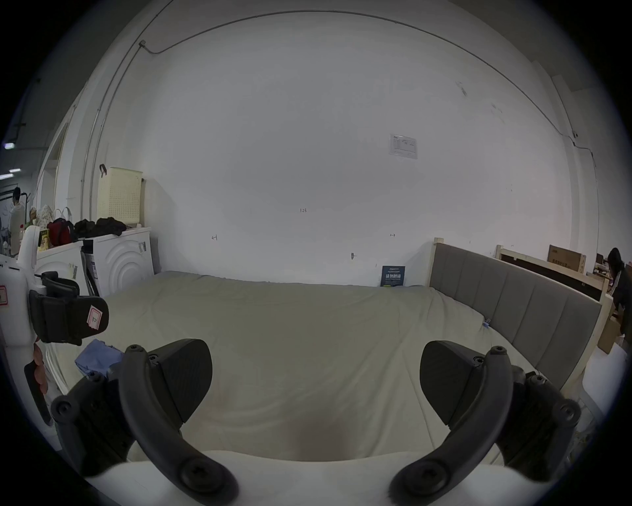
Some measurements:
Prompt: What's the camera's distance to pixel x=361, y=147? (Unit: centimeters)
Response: Roughly 112.4 centimeters from the viewpoint.

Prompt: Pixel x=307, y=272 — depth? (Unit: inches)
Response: Estimated at 50.3 inches.

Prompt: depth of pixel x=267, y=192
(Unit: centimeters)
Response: The depth is 118.8 centimeters.

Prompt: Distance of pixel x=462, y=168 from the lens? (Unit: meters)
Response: Approximately 1.095 meters.

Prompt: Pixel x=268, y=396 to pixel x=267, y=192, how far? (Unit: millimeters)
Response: 1142 millimeters or so.

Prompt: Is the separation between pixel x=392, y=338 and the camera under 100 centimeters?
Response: Yep.

